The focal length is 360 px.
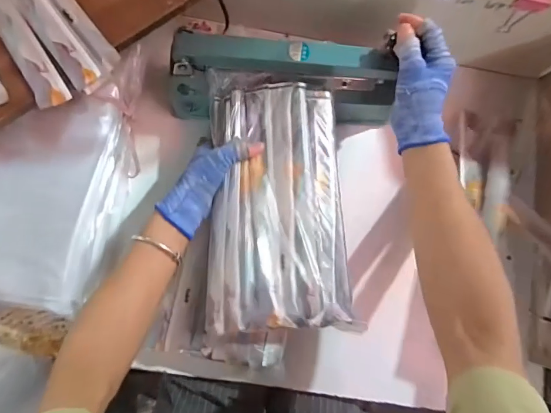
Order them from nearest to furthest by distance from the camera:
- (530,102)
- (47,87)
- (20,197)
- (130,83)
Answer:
(47,87) < (20,197) < (130,83) < (530,102)

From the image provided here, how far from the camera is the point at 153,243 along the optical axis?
1.224 feet

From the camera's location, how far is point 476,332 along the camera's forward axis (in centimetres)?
29.7

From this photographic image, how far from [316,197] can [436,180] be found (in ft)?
0.400

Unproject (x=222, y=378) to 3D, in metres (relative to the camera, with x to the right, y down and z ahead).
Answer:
(-0.069, 0.224, 0.469)

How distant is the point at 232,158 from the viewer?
15.51 inches

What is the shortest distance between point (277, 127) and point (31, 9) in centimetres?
26.8

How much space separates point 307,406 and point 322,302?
0.667 ft

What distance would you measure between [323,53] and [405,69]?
9.3 cm

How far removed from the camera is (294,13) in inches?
23.69

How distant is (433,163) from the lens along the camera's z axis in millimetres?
360

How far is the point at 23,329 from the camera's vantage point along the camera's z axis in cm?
46.3

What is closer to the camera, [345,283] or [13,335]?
[345,283]

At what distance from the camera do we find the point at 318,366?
1.595 ft

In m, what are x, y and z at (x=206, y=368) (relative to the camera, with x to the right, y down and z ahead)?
(-0.092, 0.216, 0.479)

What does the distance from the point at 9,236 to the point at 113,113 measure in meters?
0.178

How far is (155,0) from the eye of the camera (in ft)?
1.197

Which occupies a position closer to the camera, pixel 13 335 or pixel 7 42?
pixel 7 42

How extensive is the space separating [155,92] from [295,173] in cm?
26.3

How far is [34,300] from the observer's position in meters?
0.404

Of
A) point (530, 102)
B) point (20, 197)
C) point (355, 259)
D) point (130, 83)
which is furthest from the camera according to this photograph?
point (530, 102)

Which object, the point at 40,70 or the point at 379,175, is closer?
the point at 40,70

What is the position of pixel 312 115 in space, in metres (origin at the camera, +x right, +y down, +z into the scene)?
(0.043, -0.105, 0.416)
